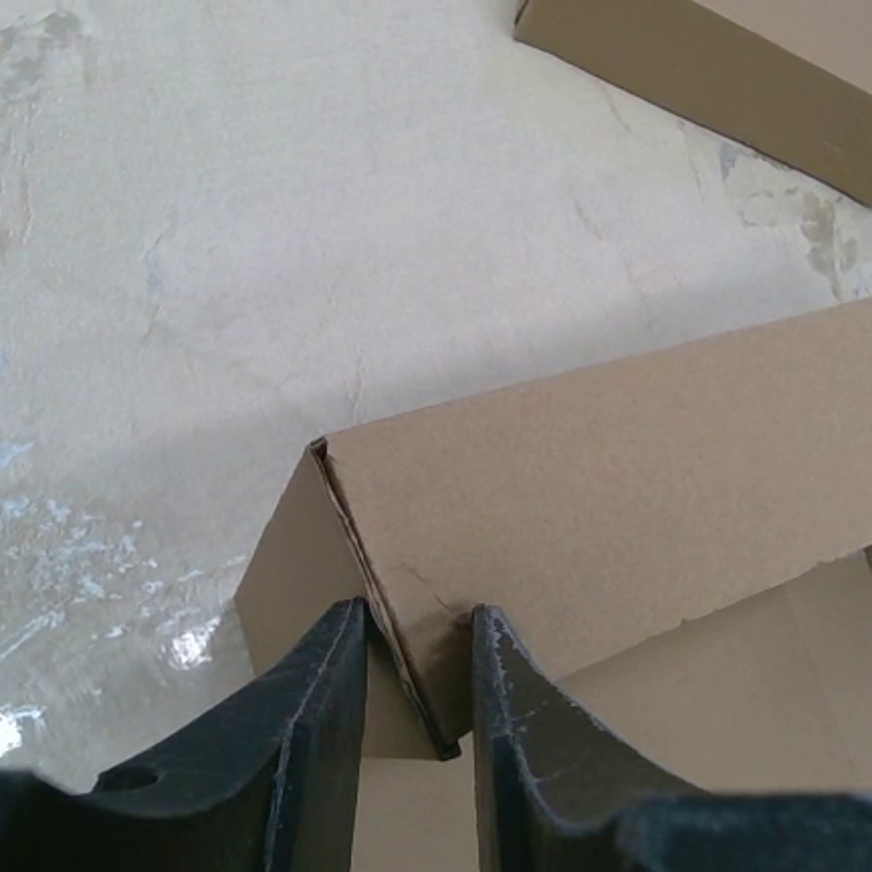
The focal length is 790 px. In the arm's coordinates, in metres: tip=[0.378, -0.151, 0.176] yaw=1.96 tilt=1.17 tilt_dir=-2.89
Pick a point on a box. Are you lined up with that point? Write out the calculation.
Box: at (711, 465)
Where the gripper would land if lowered vertically: (417, 620)
Error right in the image ≈ 0.064 m
Error up in the image ≈ 0.035 m
Image right, in the arm's axes = (cos(yaw), sin(yaw)) = (cos(1.96), sin(1.96)) = (-0.379, 0.925)
Image up, in the arm's axes = (-sin(yaw), cos(yaw)) = (-0.925, -0.379)
Move = error right × image right + error up × image up = 0.064 × (-0.379, 0.925) + 0.035 × (-0.925, -0.379) = (-0.057, 0.046) m
New position = tip + move = (0.378, -0.151) + (-0.057, 0.046) = (0.321, -0.105) m
Length of the move = √((-0.057)² + 0.046²) = 0.073 m
Lined up (within 0.02 m)? 0.073 ≥ 0.02, so no
